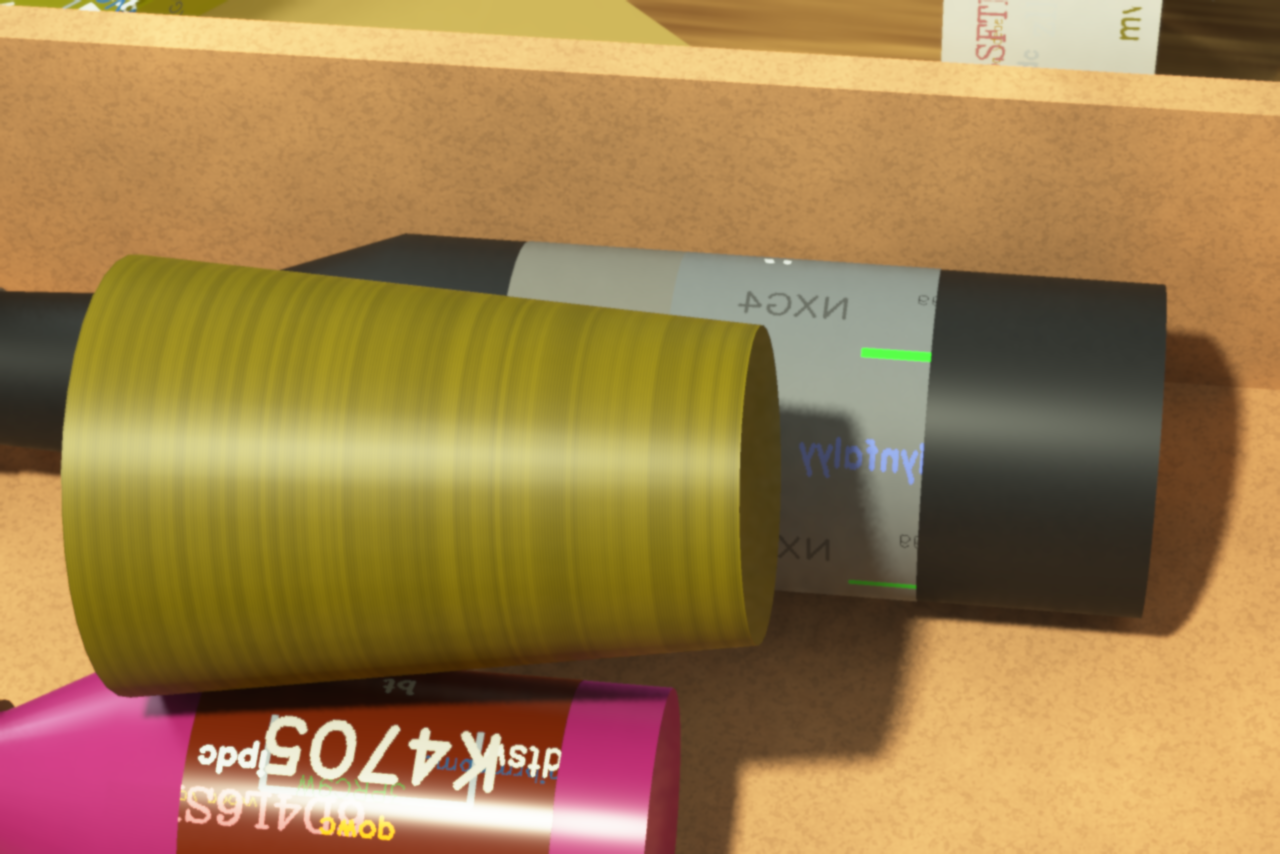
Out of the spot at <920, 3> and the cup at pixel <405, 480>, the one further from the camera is the spot at <920, 3>.
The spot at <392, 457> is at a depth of 498 mm.
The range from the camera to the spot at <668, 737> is 552 mm.
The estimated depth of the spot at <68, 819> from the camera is 541 mm.
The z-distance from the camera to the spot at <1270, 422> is 643 mm.
